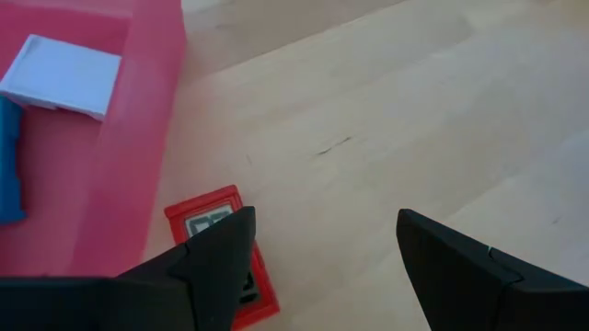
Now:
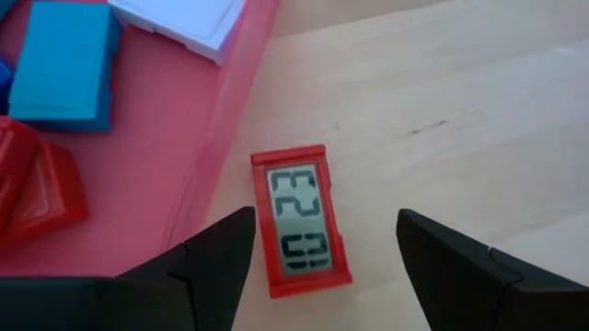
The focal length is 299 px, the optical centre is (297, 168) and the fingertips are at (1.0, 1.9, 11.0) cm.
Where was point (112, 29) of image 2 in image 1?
[9, 116]
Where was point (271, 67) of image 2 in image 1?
[182, 115]
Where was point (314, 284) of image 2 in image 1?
[244, 320]
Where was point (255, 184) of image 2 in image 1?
[174, 235]
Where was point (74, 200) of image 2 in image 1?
out of view
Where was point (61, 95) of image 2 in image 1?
out of view
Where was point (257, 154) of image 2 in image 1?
[169, 208]
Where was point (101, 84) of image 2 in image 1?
[2, 171]
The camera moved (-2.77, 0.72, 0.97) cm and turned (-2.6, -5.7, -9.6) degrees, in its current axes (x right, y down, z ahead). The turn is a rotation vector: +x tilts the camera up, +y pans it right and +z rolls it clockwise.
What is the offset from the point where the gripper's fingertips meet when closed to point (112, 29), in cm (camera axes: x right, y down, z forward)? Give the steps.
Same point in image 1: (9, 116)
Lens distortion: small
With the camera's turn undone = (9, 116) rotated by (2.6, 5.7, 9.6) degrees = (71, 65)
Parallax in x = 71 - 112 = -41 px
Pixels from centre = 71 - 297 = -226 px
Depth = (focal length * move right - pixels from centre * move ahead) / parallax = (299 * (-2.77) - (-226) * 0.97) / (-41) = (-828.23 - (-219.22)) / (-41) = -609.01 / (-41) = 14.9 cm
Right of the camera = (x - centre x) * depth / focal length = (112 - 297) * 14.9 / 299 = -9.2 cm
Down from the camera = (y - centre y) * depth / focal length = (29 - 168) * 14.9 / 299 = -6.9 cm
Offset = (right, down, depth) - fingertips = (-9.2, -6.9, 14.9) - (1.0, 1.9, 11.0) = (-10.2, -8.8, 3.9) cm
Between the fingers? no
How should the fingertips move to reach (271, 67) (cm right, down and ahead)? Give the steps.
Same point in image 1: (182, 115)
Lens distortion: small
With the camera's turn undone = (182, 115) rotated by (2.6, 5.7, 9.6) degrees = (225, 87)
Parallax in x = 225 - 271 = -46 px
Pixels from centre = 225 - 297 = -72 px
Depth = (focal length * move right - pixels from centre * move ahead) / parallax = (299 * (-2.77) - (-72) * 0.97) / (-46) = (-828.23 - (-69.84)) / (-46) = -758.39 / (-46) = 16.5 cm
Right of the camera = (x - centre x) * depth / focal length = (271 - 297) * 16.5 / 299 = -1.4 cm
Down from the camera = (y - centre y) * depth / focal length = (67 - 168) * 16.5 / 299 = -5.6 cm
Offset = (right, down, depth) - fingertips = (-1.4, -5.6, 16.5) - (1.0, 1.9, 11.0) = (-2.4, -7.5, 5.5) cm
Between the fingers? no
